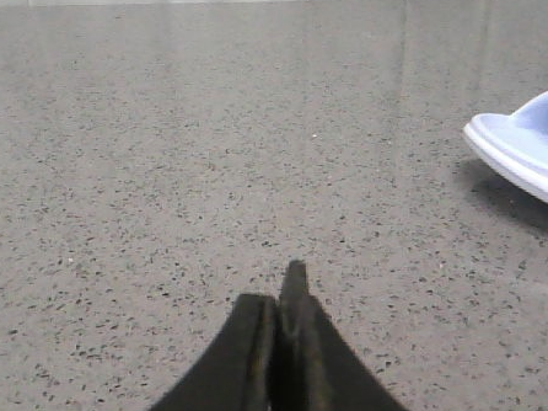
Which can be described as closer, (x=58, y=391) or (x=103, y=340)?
(x=58, y=391)

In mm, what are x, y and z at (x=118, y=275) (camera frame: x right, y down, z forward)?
(-63, 28, 245)

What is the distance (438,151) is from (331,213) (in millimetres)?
94

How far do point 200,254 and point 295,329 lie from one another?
0.517 ft

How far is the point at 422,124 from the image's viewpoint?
376 mm

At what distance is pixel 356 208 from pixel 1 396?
0.552 feet

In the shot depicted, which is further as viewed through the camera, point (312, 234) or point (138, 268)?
point (312, 234)

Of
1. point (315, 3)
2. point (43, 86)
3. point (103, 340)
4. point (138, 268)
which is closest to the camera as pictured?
point (103, 340)

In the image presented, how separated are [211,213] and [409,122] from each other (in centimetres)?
15.9

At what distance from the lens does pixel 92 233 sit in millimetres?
274

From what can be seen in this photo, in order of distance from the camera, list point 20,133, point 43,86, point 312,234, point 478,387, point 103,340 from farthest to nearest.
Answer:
point 43,86, point 20,133, point 312,234, point 103,340, point 478,387

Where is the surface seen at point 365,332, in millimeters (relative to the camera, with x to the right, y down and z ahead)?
(32, 45, 212)

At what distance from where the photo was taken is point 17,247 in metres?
0.265

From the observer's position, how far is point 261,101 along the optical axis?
1.375 feet

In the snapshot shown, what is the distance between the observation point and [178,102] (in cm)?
42.0

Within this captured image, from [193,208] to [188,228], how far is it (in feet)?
0.062

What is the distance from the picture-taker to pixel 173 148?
0.354 metres

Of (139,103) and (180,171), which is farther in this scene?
(139,103)

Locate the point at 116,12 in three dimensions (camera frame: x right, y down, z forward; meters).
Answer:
(-0.175, -0.214, 0.674)

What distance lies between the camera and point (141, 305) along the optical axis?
228mm

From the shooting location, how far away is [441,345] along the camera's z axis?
206 millimetres

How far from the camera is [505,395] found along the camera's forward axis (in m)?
0.187

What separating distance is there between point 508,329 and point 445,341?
24 millimetres
